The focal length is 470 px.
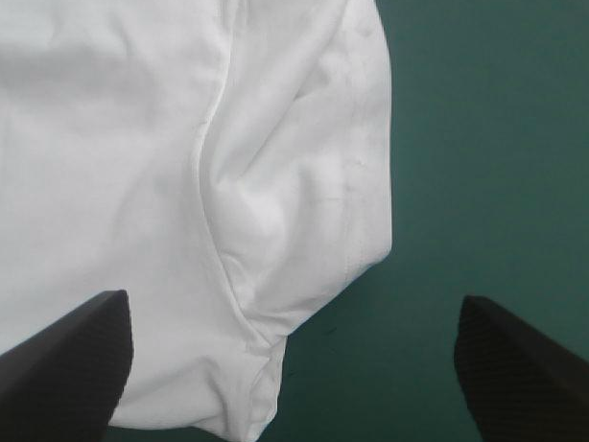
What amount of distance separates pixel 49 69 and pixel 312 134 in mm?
140

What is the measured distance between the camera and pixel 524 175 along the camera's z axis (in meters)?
0.267

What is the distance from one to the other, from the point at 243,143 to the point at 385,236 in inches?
3.61

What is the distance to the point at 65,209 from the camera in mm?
245

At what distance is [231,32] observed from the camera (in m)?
0.256

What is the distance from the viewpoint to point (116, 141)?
0.244 metres

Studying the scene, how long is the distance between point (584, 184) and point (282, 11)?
19.3 cm

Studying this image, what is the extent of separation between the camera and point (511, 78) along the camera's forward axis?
26.5 centimetres

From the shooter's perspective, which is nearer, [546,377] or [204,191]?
[546,377]

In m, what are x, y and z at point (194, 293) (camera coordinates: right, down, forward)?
(-0.053, 0.039, 0.253)

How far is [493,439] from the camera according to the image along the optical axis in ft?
0.348

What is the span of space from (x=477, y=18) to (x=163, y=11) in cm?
17.2

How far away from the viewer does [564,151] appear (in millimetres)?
267

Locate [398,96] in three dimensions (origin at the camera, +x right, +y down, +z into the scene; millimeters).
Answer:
(58, -70, 263)

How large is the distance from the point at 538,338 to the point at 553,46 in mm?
228

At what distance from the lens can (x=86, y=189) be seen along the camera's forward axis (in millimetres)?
246

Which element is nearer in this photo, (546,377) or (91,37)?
(546,377)

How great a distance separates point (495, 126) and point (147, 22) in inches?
7.81

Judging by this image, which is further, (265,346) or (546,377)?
(265,346)

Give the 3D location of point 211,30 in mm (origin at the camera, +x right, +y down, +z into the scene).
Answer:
(-45, -104, 255)

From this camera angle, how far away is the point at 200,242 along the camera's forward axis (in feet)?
0.820
